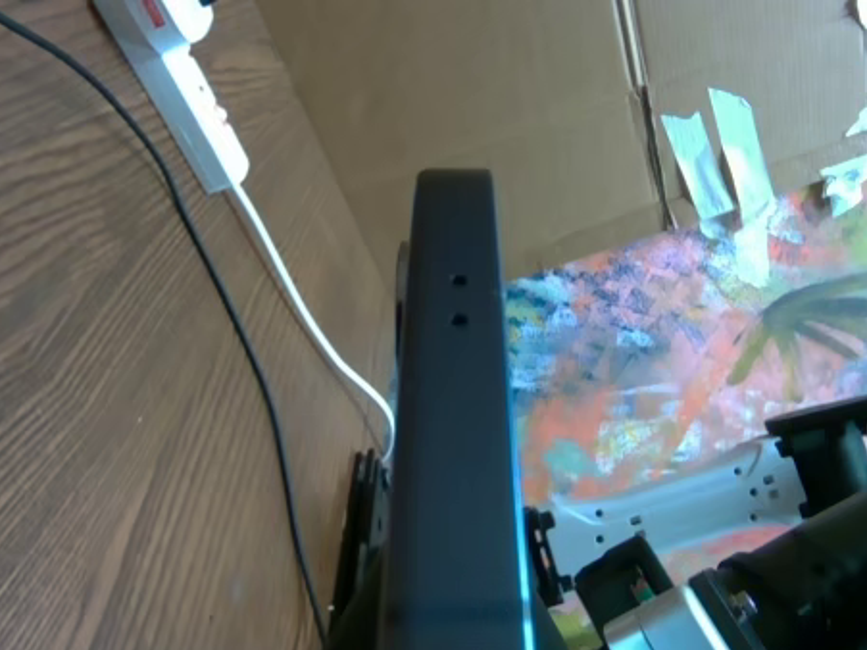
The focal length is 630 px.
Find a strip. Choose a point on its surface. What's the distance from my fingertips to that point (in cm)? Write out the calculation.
Where the fingertips would meet: at (451, 568), depth ≈ 9.5 cm
Strip: at (683, 127), depth ≈ 88.1 cm
Forward = object depth - fingertip depth = 88.1 - 9.5 = 78.6 cm
Right of the fingertips ≈ 32.1 cm
Down from the fingertips ≈ -34.4 cm
Total distance = √(forward² + right² + down²) = √(78.6² + 32.1² + (-34.4)²) = 91.6 cm
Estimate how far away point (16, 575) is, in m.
0.238
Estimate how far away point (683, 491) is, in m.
0.467
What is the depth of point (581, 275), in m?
1.003
